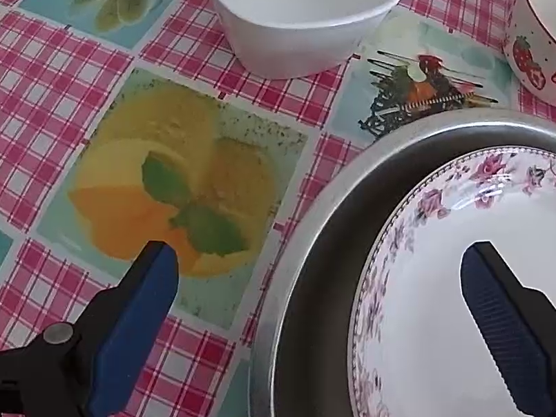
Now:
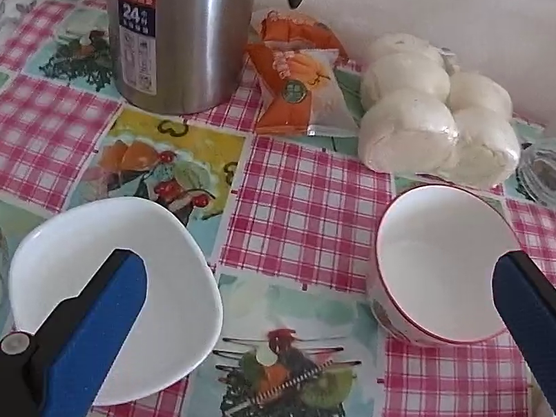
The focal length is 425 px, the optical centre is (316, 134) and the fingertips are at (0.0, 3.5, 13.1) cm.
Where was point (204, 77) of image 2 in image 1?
out of view
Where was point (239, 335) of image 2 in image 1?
[393, 50]
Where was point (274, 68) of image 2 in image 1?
out of view
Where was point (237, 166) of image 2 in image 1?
out of view
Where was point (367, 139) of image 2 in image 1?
out of view
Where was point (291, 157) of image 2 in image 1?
out of view
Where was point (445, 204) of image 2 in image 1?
out of view
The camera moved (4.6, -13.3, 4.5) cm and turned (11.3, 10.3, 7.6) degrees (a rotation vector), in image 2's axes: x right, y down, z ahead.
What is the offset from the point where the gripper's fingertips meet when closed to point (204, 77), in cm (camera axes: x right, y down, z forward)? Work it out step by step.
Same point in image 1: out of view, so can't triangulate
Estimated depth ≈ 34.8 cm
Right of the camera ≈ -9.5 cm
Down from the camera ≈ -4.8 cm
Offset = (right, down, depth) - fingertips = (-9.5, -4.8, 34.8) - (0.0, 3.5, 13.1) = (-9.5, -8.3, 21.7) cm
Between the fingers? no
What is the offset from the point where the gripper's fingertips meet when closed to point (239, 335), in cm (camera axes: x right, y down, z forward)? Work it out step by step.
Same point in image 1: (393, 50)
Lens distortion: too large to triangulate
Estimated depth ≈ 25.0 cm
Right of the camera ≈ -5.0 cm
Down from the camera ≈ 13.0 cm
Offset = (right, down, depth) - fingertips = (-5.0, 13.0, 25.0) - (0.0, 3.5, 13.1) = (-5.0, 9.5, 11.9) cm
Between the fingers? no
